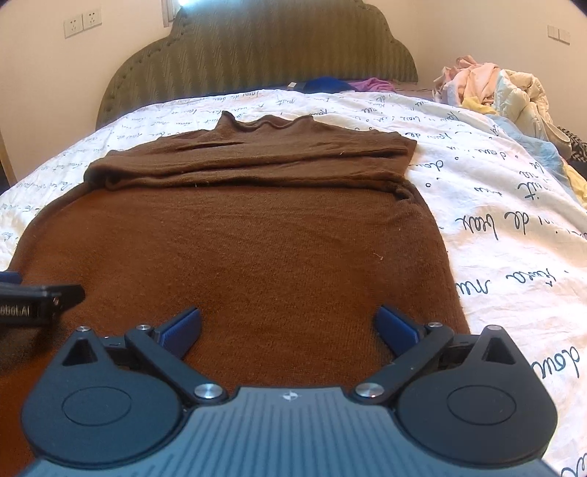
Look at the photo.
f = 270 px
Question: From where the camera sits, does the green headboard seen at (257, 51) lie nearer than the bed seen at (495, 206)? Return a boolean.
Answer: False

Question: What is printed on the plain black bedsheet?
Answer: The sheet is white, with dark, handwriting-like marks.

Question: What is the depth value of the spot at (451, 60)? (in millimetres)
Answer: 1389 millimetres

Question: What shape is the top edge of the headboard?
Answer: The top edge of the headboard is curved, arching up in the middle.

Question: Estimate the distance between the camera and the spot at (492, 156). (in millimetres)
Answer: 279 millimetres

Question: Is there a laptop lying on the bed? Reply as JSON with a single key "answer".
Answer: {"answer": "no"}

